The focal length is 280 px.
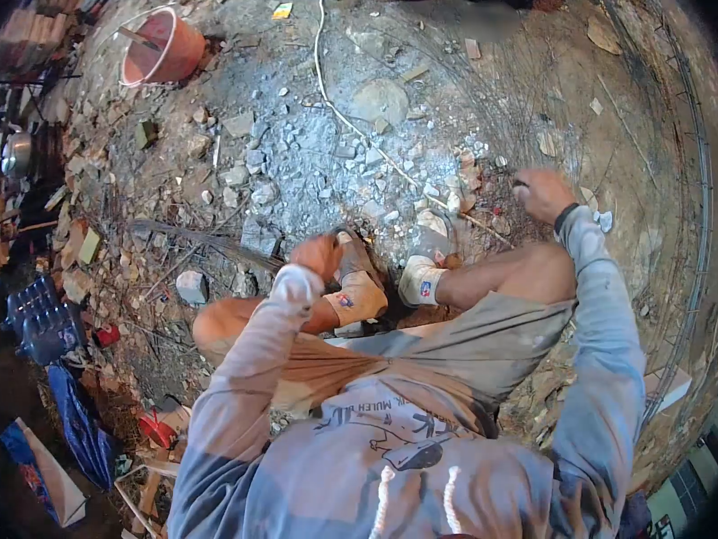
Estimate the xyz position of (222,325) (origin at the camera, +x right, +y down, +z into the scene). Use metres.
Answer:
(-0.233, 0.098, 0.428)

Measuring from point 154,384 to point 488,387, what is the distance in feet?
4.454

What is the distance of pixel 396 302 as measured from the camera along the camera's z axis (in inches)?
29.67

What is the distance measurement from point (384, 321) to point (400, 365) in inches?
12.15

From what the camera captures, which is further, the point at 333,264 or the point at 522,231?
the point at 522,231

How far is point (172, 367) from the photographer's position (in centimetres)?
91.2

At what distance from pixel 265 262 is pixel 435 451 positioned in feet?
2.062

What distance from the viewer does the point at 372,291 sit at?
2.084 ft

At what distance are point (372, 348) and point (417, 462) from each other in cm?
51.1

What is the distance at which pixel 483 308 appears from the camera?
1.346 feet

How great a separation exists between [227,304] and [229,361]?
16.9cm

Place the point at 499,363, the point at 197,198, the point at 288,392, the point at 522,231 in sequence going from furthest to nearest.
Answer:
the point at 197,198
the point at 522,231
the point at 288,392
the point at 499,363

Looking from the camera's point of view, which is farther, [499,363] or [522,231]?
[522,231]

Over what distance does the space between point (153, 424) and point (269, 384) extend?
3.118 feet

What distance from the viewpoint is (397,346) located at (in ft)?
2.210

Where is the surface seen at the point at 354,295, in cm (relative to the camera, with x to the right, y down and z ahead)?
(-1.0, 5.7, 61.8)

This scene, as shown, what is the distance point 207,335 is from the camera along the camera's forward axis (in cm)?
41.1

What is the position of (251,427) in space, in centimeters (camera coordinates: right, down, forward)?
(-11.5, 17.2, 24.8)

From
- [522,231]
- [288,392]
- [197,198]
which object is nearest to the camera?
[288,392]

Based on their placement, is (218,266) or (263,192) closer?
(263,192)

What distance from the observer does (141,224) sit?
77.2cm

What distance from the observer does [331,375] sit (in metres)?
0.474

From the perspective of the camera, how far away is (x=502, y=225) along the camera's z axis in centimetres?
66.2
